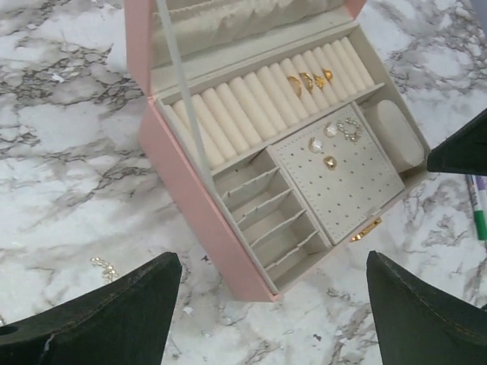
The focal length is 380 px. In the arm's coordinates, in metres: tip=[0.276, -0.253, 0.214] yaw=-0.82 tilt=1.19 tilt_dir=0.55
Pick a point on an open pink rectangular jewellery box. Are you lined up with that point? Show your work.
Open pink rectangular jewellery box: at (189, 200)
Going straight down, the gripper lands at: (175, 292)
Gap right in the picture ≈ -0.002 m
Gap up in the picture ≈ 0.070 m
Picture right, in the arm's axes = (cos(yaw), sin(yaw)) = (cos(-0.82), sin(-0.82)) = (0.682, -0.731)
Picture up, in the arm's axes = (-sin(yaw), cos(yaw)) = (0.731, 0.682)
Move = gap right × picture right + gap up × picture up = -0.002 × (0.682, -0.731) + 0.070 × (0.731, 0.682) = (0.050, 0.049) m
Target = tip + move = (0.276, -0.253) + (0.050, 0.049) = (0.326, -0.204) m
Length of the move = √(0.050² + 0.049²) = 0.070 m
Lined up (within 0.02 m)? 0.070 ≥ 0.02, so no
